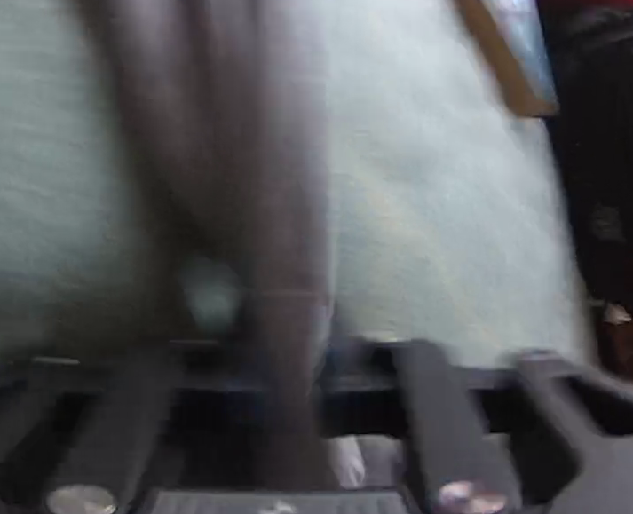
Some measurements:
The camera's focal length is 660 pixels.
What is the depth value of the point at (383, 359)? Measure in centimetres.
10.4 centimetres
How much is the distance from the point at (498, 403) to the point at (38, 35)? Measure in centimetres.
8.9 centimetres
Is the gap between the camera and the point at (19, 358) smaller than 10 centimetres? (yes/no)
yes
